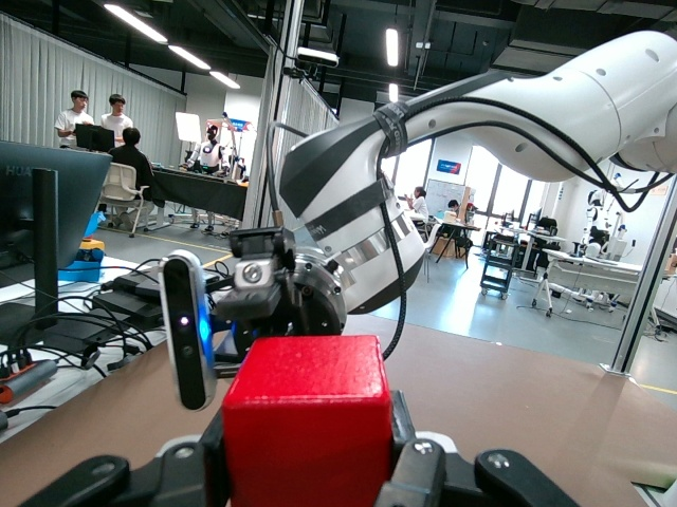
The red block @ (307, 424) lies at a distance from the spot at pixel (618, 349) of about 1.421 meters.
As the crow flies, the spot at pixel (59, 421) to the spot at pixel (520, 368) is 1.034 meters.
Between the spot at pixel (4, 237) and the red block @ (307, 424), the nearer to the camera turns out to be the red block @ (307, 424).
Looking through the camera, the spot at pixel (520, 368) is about 1.105 meters away.
